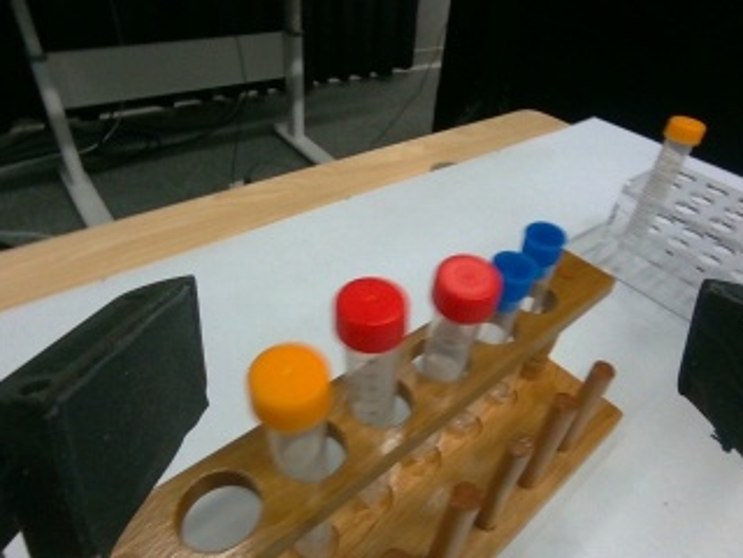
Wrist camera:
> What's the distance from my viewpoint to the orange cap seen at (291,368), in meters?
0.129 m from the camera.
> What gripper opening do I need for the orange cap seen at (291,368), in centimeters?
Something like 1.9 cm.
